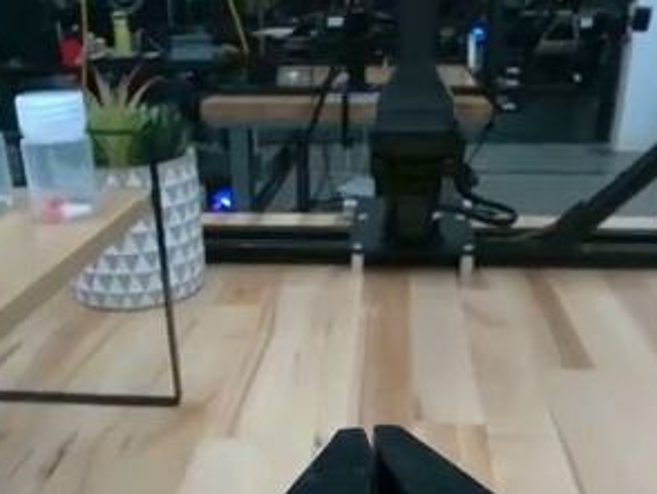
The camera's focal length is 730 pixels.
Suppose a leash fixed at the camera lets a toy go as far as the potted plant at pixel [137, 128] at most. Could the toy get to the white bottle at pixel [56, 148]?

yes

Pushing the white bottle at pixel [56, 148] from its left side in the image, would it travel toward the middle or the edge of the photo?

the middle

Does a rightward nudge carry the potted plant away from the centre or toward the centre of the image?

toward the centre

